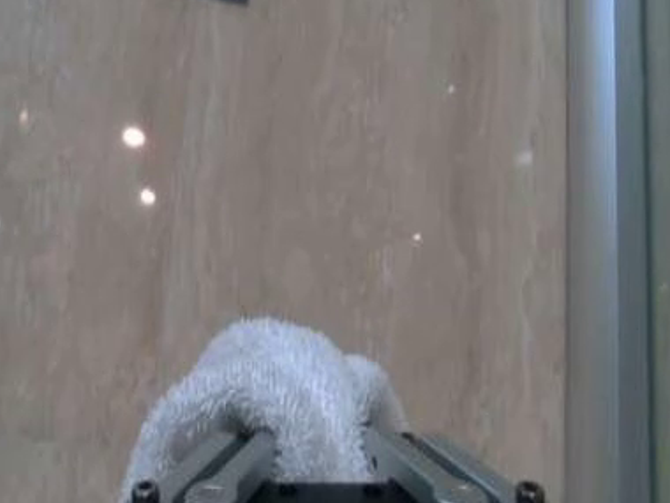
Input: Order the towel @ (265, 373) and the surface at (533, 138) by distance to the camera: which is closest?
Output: the towel @ (265, 373)
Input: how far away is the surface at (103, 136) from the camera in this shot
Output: about 32.3 centimeters
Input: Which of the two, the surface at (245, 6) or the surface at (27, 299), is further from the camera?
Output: the surface at (245, 6)
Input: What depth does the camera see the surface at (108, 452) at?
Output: about 30.3 centimeters
